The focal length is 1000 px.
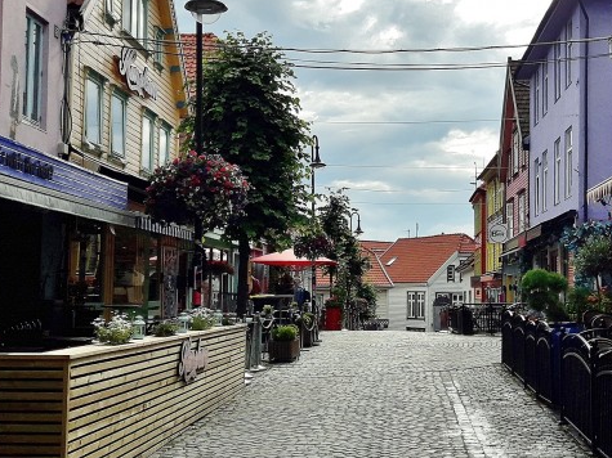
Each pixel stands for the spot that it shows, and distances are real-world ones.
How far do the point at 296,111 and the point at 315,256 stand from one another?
38.7 feet

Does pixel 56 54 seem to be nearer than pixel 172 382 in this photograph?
No

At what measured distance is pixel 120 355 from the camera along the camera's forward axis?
846 centimetres

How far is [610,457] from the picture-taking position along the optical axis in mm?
8150

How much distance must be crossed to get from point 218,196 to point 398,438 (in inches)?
281

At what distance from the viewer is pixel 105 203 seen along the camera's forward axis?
1649 cm

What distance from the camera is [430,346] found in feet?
82.3

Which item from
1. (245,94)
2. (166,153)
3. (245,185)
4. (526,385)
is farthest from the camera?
(166,153)

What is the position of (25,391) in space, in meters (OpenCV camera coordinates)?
(-1.89, 1.10, 7.04)

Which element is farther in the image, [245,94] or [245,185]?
[245,94]

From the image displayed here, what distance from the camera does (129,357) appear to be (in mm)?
8762

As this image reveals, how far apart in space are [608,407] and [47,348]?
20.9 ft

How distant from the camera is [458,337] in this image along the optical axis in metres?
30.1

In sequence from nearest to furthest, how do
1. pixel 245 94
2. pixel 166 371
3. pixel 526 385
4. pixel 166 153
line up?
pixel 166 371
pixel 526 385
pixel 245 94
pixel 166 153

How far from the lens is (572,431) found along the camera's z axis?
33.2ft

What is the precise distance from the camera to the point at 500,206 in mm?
48440

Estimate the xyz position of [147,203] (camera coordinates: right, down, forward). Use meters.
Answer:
(-2.63, -0.43, 17.06)

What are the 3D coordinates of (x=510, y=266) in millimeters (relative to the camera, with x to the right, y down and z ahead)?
(8694, 1618, 42018)

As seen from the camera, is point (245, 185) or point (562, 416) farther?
point (245, 185)

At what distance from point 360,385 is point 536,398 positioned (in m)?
3.08

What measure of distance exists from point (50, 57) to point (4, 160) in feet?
14.5

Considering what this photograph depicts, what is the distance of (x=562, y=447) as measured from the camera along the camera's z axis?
367 inches

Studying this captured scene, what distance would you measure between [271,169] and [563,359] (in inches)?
468
